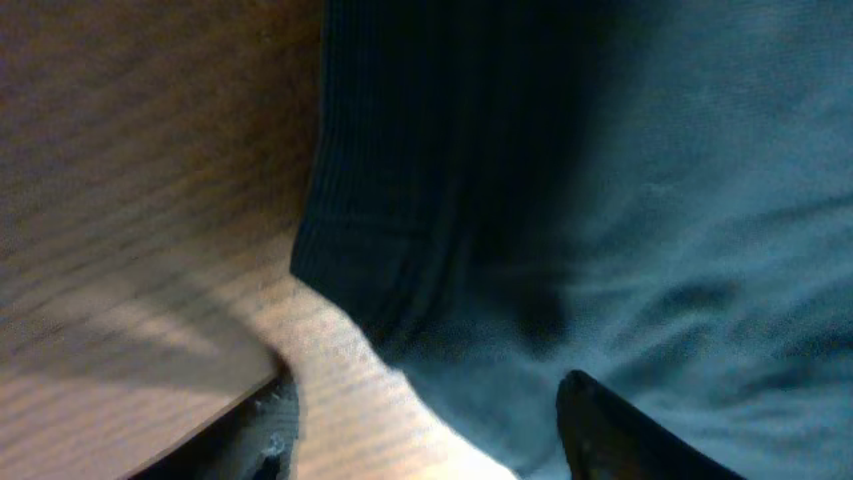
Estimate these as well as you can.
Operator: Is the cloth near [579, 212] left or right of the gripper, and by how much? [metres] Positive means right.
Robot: +0.029
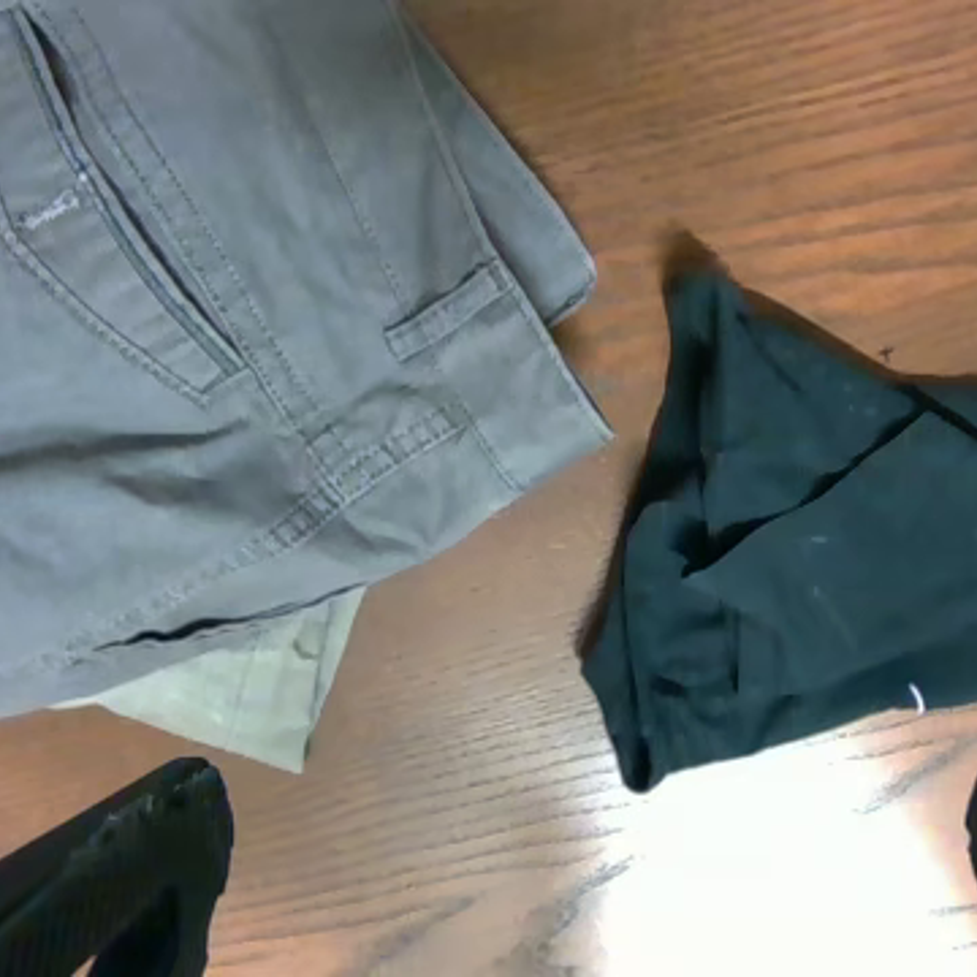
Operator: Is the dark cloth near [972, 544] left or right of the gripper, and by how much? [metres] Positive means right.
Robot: +0.144
